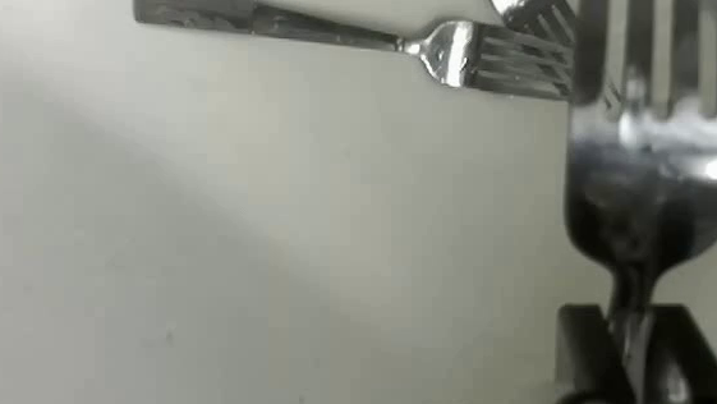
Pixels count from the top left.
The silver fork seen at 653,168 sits 15cm from the camera.
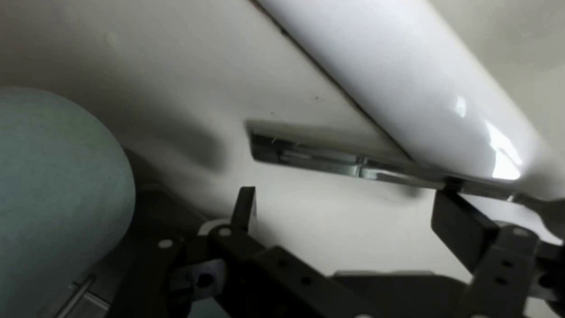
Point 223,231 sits 11cm from the camera.
